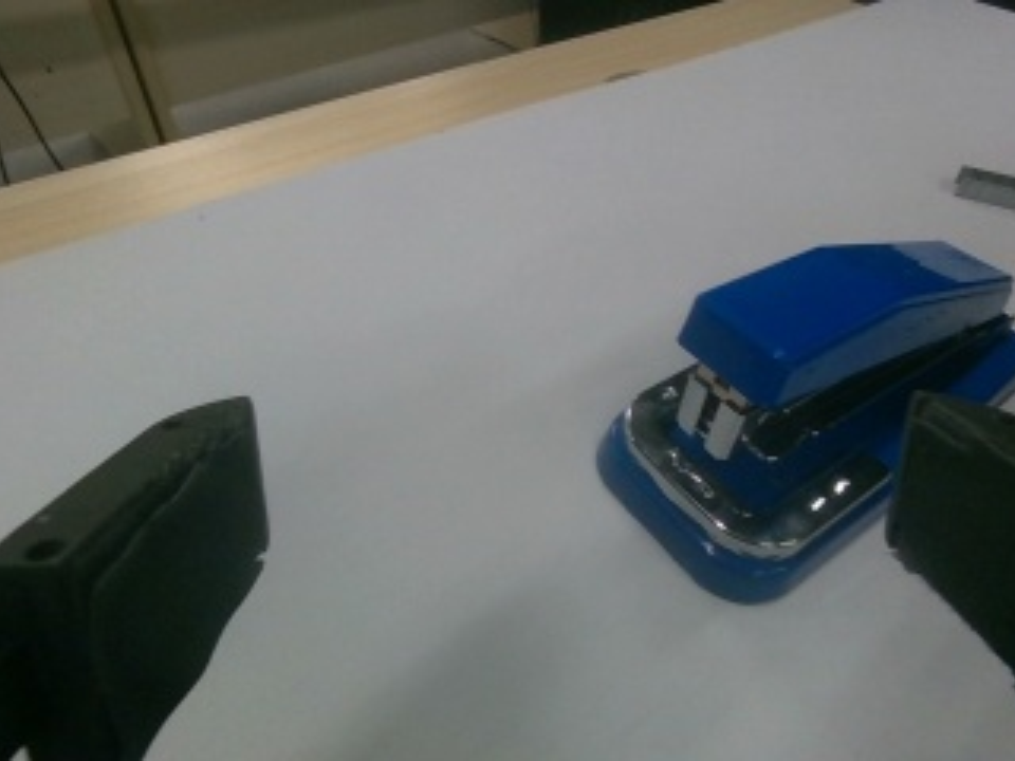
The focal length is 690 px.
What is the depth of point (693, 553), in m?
0.155
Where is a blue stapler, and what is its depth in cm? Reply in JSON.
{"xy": [746, 455], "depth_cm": 15.3}
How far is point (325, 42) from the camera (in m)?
1.366
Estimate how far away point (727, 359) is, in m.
0.132
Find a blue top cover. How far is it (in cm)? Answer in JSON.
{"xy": [823, 315], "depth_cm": 13.6}
